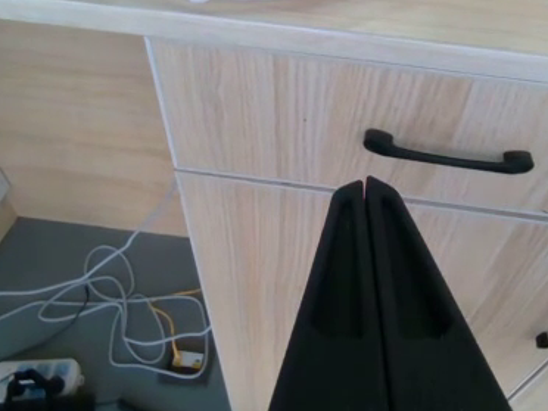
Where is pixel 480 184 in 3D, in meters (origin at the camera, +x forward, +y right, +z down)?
(0.367, 0.164, -0.016)

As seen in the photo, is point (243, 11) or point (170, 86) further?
point (170, 86)

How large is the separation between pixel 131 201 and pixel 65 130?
237 mm

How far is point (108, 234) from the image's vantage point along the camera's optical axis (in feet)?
4.538

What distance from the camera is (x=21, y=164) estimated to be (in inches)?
49.70

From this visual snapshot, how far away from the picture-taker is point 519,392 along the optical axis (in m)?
0.659

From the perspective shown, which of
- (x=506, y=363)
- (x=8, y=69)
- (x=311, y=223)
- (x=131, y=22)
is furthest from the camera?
(x=8, y=69)

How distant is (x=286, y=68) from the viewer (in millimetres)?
321

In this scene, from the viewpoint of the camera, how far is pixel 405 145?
0.356 metres

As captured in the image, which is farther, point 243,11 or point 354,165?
point 354,165

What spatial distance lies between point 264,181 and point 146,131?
0.749 metres

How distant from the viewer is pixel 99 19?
0.340m

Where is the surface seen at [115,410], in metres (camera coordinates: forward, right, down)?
(1.097, -0.339, 0.447)

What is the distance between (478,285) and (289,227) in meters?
0.201

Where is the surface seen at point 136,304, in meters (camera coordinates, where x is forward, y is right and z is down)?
(1.253, -0.335, 0.247)

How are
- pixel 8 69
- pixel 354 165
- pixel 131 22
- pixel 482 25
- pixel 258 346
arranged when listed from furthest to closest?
pixel 8 69
pixel 258 346
pixel 354 165
pixel 131 22
pixel 482 25

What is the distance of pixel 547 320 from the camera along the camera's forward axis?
500mm

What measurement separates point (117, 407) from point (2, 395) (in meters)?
0.234

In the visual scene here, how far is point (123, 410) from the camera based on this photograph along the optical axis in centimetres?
109.6

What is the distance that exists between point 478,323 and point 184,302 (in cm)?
85.4

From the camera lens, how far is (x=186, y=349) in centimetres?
116.9

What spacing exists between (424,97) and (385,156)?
0.198 ft

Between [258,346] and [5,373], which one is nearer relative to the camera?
[258,346]
